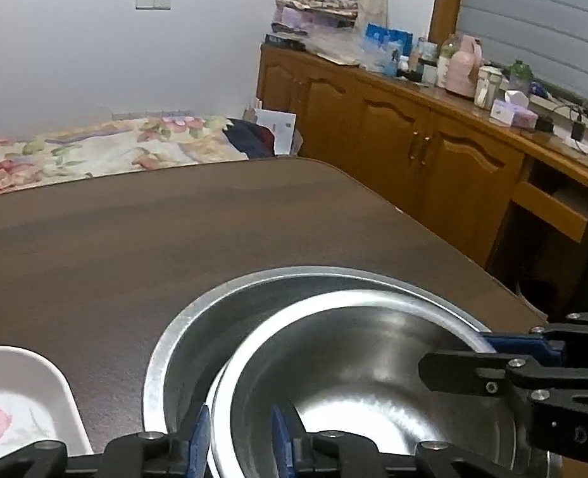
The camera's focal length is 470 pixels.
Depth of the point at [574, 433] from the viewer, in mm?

126 mm.

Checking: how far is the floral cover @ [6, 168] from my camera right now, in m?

1.060 m.

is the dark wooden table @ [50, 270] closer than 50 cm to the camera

Yes.

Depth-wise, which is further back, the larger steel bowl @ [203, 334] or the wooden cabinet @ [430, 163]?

The wooden cabinet.

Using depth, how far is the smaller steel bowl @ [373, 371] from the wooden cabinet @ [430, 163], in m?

1.396 m.

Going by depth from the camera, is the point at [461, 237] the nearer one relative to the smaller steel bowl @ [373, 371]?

No.

